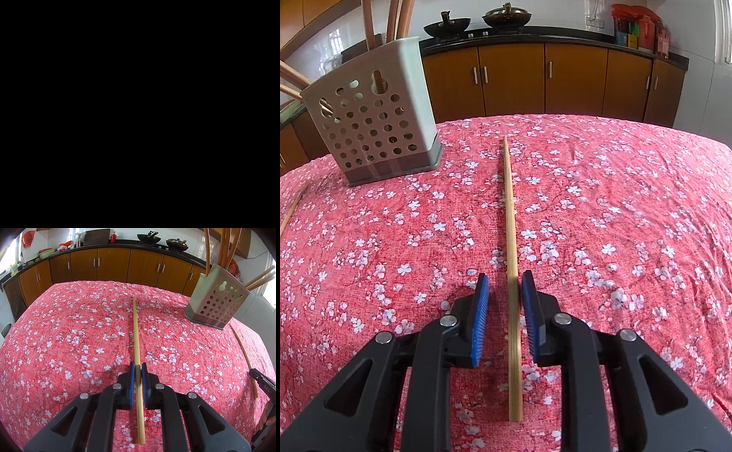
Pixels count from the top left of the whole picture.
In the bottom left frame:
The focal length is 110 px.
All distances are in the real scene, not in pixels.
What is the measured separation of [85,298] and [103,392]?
229 millimetres

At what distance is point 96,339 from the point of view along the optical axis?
0.502ft

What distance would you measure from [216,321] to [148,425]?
272 millimetres

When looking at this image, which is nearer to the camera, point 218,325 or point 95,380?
point 95,380

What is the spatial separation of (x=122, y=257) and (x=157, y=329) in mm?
1223

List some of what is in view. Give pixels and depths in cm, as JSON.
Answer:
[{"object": "perforated utensil holder", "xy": [219, 300], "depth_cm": 16.9}, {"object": "chopstick", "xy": [137, 335], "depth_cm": 16.1}]

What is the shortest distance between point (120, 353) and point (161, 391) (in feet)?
0.289

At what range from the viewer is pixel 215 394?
11.9cm

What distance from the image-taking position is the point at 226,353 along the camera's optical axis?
18.1 centimetres

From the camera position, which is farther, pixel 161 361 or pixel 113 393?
pixel 161 361

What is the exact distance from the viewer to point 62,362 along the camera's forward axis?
0.391 feet

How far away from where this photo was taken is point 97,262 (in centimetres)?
96.2

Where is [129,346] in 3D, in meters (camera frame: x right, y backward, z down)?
(-0.011, -0.155, 0.009)

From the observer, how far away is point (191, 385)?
12.7 cm

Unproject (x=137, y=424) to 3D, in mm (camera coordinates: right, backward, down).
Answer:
(-1, -90, 93)

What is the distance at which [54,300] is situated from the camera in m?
0.204

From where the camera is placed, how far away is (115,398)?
64 millimetres

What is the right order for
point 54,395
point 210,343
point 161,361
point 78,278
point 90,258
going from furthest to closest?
1. point 78,278
2. point 90,258
3. point 210,343
4. point 161,361
5. point 54,395
